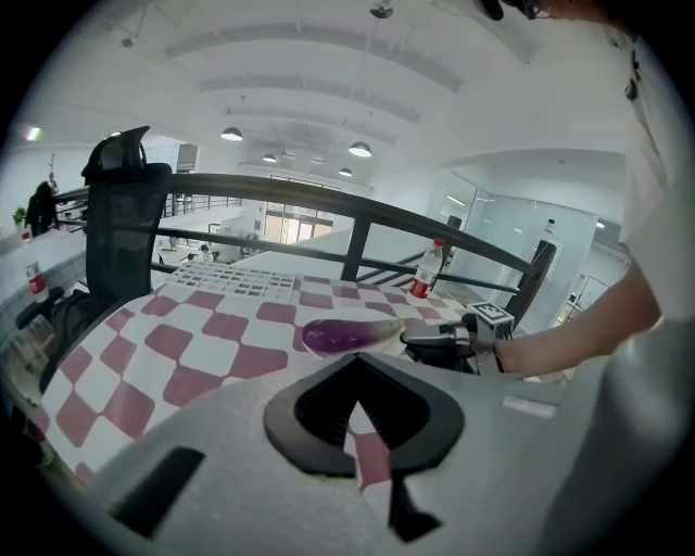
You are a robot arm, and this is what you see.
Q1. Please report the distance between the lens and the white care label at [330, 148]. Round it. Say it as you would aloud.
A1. no white care label in this image

